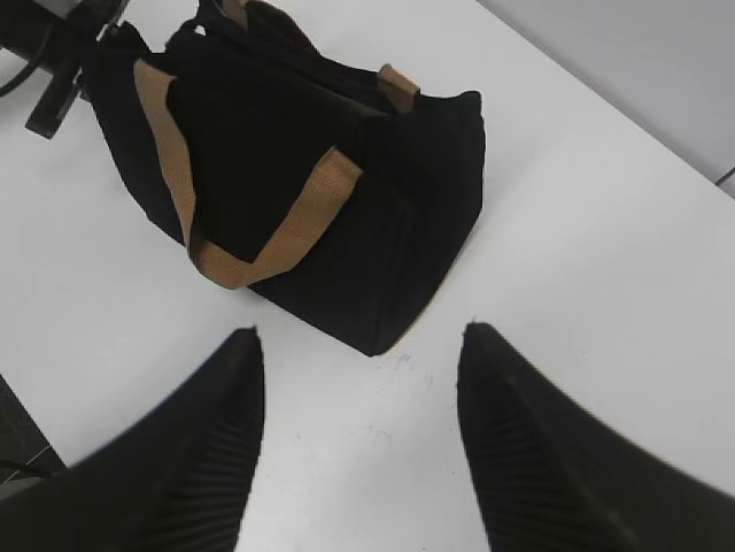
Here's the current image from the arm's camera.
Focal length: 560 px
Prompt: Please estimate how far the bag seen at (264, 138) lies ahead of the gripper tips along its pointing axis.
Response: Roughly 9.0 in ahead of the tips.

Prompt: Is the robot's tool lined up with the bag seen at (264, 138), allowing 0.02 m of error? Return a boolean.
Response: False

